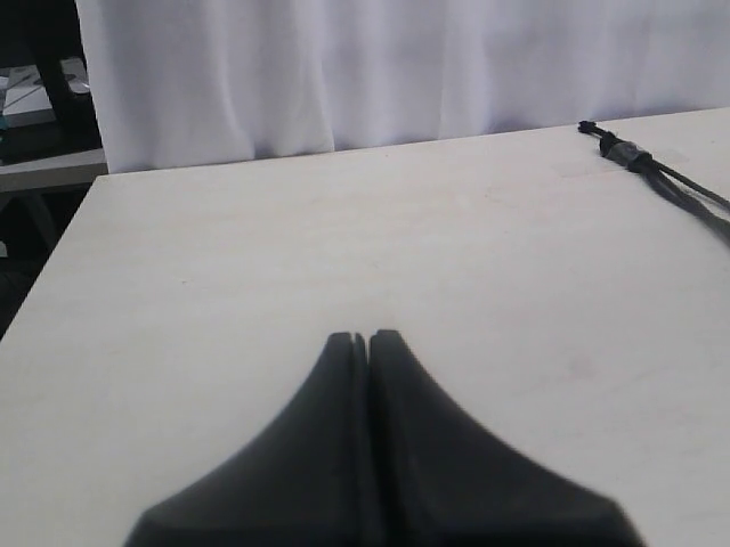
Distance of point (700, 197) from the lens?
546 millimetres
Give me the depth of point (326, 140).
692 millimetres
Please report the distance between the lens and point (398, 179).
623 millimetres
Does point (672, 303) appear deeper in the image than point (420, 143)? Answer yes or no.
No
